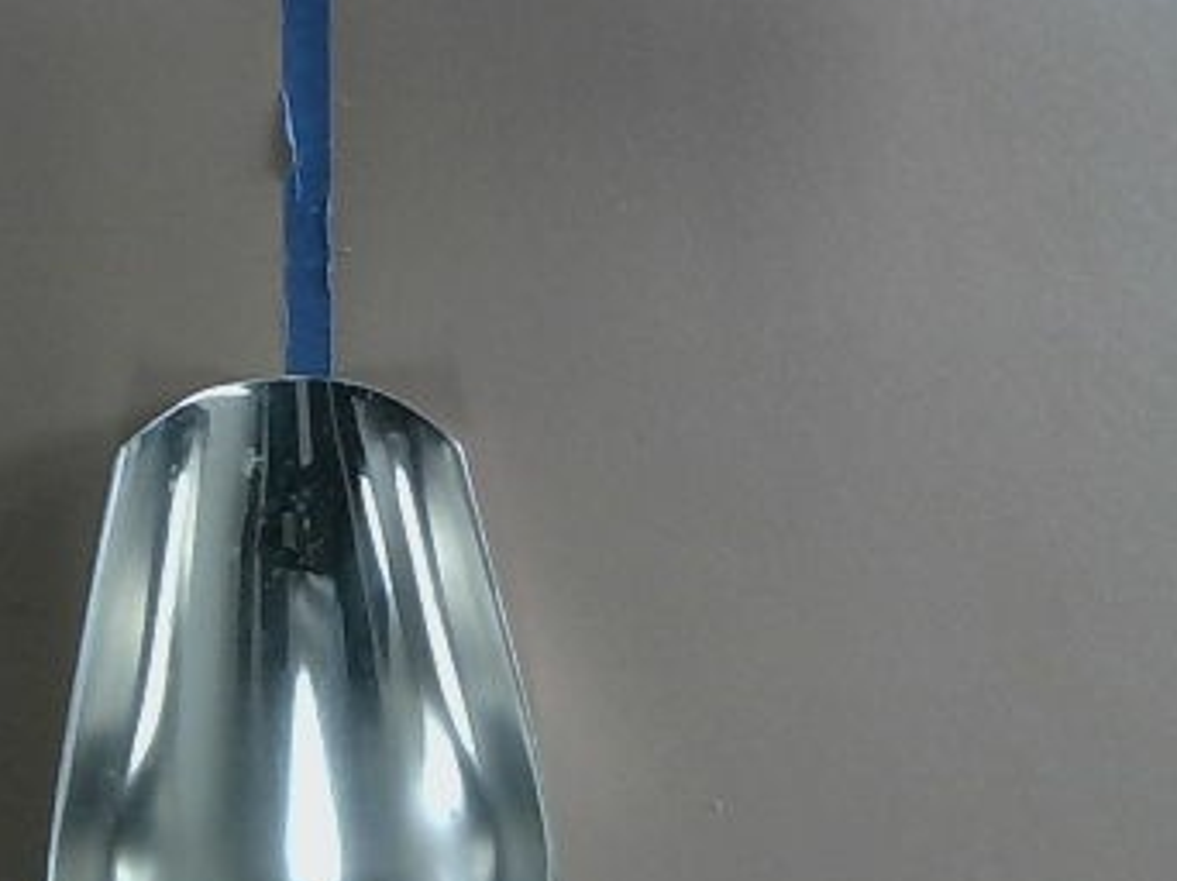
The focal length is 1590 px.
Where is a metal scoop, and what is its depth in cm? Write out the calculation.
Pixel: (301, 844)
Opposite edges: (65, 760), (543, 820)
Size in pixels = √((543 − 65)² + (820 − 760)²) = 482 px
Actual size ≈ 9.5 cm
Depth = focal length × actual size ÷ size in pixels = 1590 × 9.5 ÷ 482 = 31.3 cm
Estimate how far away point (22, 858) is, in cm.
34.0
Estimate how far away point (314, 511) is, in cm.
32.5
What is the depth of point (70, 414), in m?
0.336
